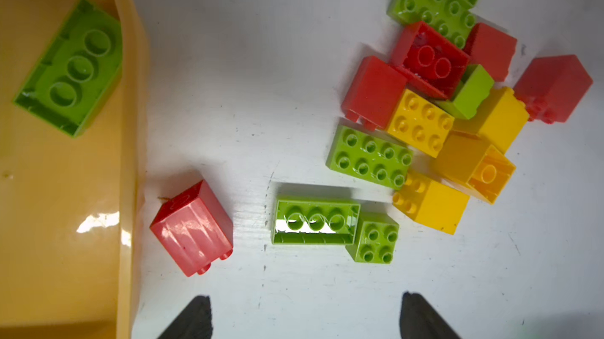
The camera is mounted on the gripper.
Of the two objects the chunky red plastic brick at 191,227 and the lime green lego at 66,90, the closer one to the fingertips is the chunky red plastic brick.
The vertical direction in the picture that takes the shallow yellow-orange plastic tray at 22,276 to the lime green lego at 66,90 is up.
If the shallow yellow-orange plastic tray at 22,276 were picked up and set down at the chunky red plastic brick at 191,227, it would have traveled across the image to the right.
